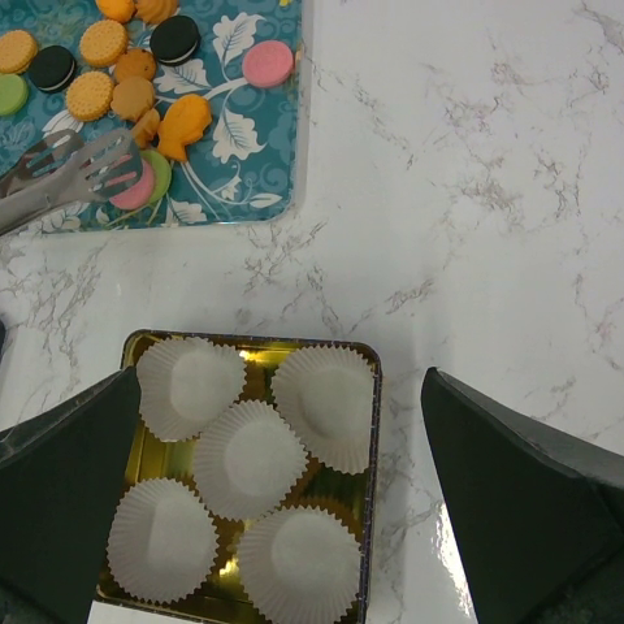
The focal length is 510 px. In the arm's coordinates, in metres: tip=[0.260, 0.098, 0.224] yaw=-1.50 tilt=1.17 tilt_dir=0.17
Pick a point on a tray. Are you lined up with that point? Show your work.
Tray: at (221, 601)
Spot straight below the gripper: (351, 428)
Gap right in the image ≈ -0.081 m
Gap up in the image ≈ -0.101 m
Image right, in the arm's axes = (cos(yaw), sin(yaw)) = (cos(-1.50), sin(-1.50)) = (0.071, -0.997)
Image up, in the arm's axes = (-sin(yaw), cos(yaw)) = (0.997, 0.071)
Move = gap right × image right + gap up × image up = -0.081 × (0.071, -0.997) + (-0.101) × (0.997, 0.071) = (-0.106, 0.074) m
Goal = tip + move = (0.260, 0.098) + (-0.106, 0.074) = (0.154, 0.172) m
Distance to move = √((-0.106)² + 0.074²) = 0.129 m
Lined up (within 0.02 m)? 0.129 ≥ 0.02, so no
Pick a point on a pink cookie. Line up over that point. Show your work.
Pink cookie: at (269, 61)
Spot straight below the gripper: (351, 428)
Gap right in the image ≈ -0.054 m
Gap up in the image ≈ 0.304 m
Image right, in the arm's axes = (cos(yaw), sin(yaw)) = (cos(-1.50), sin(-1.50)) = (0.071, -0.997)
Image up, in the arm's axes = (-sin(yaw), cos(yaw)) = (0.997, 0.071)
Move = gap right × image right + gap up × image up = -0.054 × (0.071, -0.997) + 0.304 × (0.997, 0.071) = (0.299, 0.075) m
Goal = tip + move = (0.260, 0.098) + (0.299, 0.075) = (0.559, 0.173) m
Distance to move = √(0.299² + 0.075²) = 0.308 m
Lined up already (within 0.02 m)? 0.308 ≥ 0.02, so no
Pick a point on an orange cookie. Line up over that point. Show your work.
Orange cookie: at (91, 91)
Spot straight below the gripper: (351, 428)
Gap right in the image ≈ -0.217 m
Gap up in the image ≈ 0.301 m
Image right, in the arm's axes = (cos(yaw), sin(yaw)) = (cos(-1.50), sin(-1.50)) = (0.071, -0.997)
Image up, in the arm's axes = (-sin(yaw), cos(yaw)) = (0.997, 0.071)
Move = gap right × image right + gap up × image up = -0.217 × (0.071, -0.997) + 0.301 × (0.997, 0.071) = (0.285, 0.238) m
Goal = tip + move = (0.260, 0.098) + (0.285, 0.238) = (0.545, 0.336) m
Distance to move = √(0.285² + 0.238²) = 0.371 m
Lined up already (within 0.02 m)? 0.371 ≥ 0.02, so no
